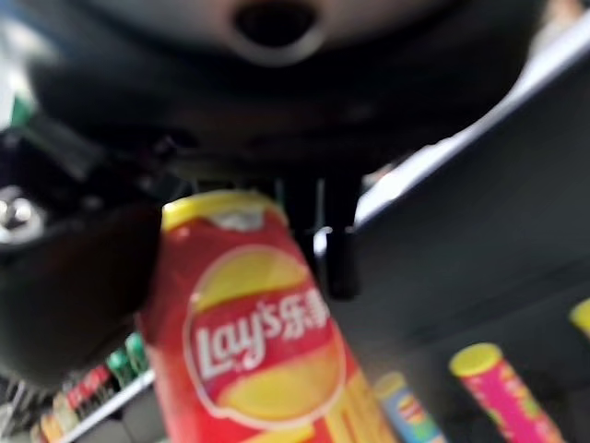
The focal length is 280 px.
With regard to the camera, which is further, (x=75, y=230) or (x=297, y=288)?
(x=297, y=288)

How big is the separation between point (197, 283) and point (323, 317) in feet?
0.136

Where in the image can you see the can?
(263, 341)

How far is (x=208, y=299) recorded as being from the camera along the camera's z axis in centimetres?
8.3

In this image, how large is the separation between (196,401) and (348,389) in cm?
4.4

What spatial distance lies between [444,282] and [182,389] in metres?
0.524

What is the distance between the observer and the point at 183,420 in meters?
0.075

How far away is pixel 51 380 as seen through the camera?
0.076 meters

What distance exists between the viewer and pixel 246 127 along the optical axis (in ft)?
0.210

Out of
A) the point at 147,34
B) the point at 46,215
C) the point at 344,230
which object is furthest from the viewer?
the point at 344,230

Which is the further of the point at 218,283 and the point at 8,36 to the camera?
the point at 218,283

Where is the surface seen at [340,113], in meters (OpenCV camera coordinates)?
(0.010, -0.026, 0.061)

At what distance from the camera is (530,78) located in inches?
11.40

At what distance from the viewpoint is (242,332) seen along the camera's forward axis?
82mm

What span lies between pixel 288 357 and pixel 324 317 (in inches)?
0.69

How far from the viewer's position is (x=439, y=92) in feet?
0.196

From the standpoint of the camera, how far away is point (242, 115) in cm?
6.1

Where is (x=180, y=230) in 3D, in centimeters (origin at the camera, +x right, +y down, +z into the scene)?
(-3.6, -0.1, 8.9)
